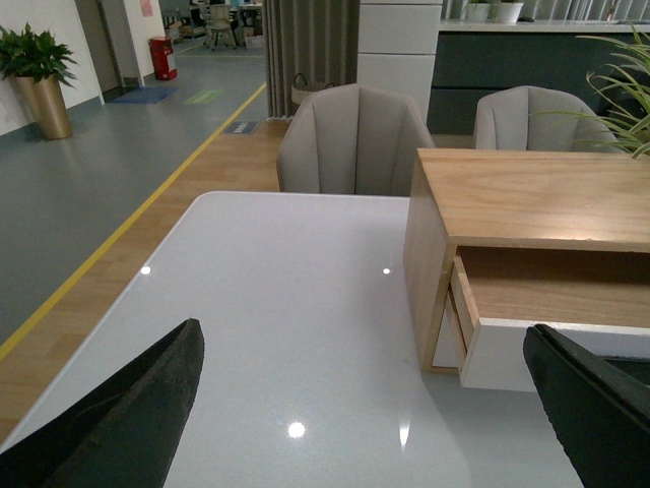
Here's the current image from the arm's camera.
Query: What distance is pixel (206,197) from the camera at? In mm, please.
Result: 981
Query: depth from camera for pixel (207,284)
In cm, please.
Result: 69
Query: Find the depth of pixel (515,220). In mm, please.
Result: 427
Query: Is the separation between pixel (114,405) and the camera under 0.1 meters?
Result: Yes
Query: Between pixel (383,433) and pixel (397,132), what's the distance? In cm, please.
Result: 89
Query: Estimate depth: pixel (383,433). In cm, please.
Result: 46
